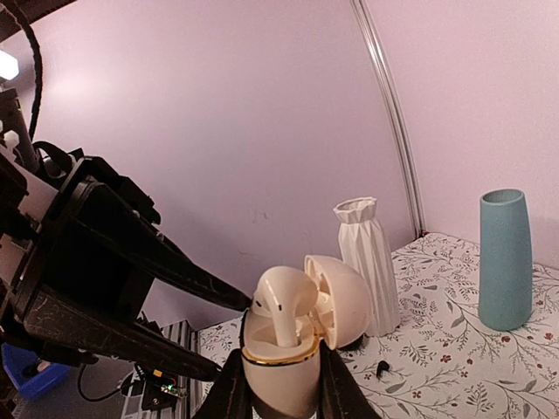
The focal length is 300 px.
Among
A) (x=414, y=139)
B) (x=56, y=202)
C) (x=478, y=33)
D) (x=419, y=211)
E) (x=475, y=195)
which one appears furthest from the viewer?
(x=419, y=211)

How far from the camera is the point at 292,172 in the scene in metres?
0.75

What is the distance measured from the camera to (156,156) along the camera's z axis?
66.1cm

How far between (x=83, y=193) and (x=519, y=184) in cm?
67.9

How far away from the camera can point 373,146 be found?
2.607 feet

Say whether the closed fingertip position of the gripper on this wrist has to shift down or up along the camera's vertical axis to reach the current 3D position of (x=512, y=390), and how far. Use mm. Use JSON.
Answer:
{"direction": "down", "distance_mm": 185}

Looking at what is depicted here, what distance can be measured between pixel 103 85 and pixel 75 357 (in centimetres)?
69.6

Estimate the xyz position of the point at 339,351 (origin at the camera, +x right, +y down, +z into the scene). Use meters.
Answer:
(0.103, 0.250, 0.473)

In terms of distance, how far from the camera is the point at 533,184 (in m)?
0.44

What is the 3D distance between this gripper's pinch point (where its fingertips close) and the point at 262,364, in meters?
0.03

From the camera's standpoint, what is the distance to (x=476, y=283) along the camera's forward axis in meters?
0.50

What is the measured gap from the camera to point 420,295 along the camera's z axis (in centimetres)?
54.6

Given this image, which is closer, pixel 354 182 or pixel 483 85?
pixel 483 85

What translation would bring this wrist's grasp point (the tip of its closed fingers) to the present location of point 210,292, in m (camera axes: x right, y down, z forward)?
(-0.025, -0.023, 0.003)

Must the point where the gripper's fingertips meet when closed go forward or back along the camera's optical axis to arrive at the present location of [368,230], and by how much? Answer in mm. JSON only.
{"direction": "forward", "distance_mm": 340}

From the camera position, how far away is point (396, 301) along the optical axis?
470 mm

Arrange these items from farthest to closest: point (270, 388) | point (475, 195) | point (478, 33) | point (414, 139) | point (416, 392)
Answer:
point (414, 139) > point (475, 195) > point (478, 33) > point (416, 392) > point (270, 388)

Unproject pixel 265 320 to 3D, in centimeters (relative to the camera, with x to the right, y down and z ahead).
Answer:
(-0.4, 3.2, 8.0)

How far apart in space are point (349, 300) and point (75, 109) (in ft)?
2.58

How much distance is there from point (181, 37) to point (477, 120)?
71.9 cm

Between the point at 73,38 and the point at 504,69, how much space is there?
3.235 feet

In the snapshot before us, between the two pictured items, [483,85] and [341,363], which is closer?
[341,363]

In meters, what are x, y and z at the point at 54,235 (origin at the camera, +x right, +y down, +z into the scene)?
(-0.093, 0.011, 0.099)

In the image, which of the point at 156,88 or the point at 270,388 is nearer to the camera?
the point at 270,388

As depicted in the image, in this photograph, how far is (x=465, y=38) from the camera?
0.47 metres

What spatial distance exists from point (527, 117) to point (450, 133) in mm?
227

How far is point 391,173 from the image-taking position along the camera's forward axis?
0.82 metres
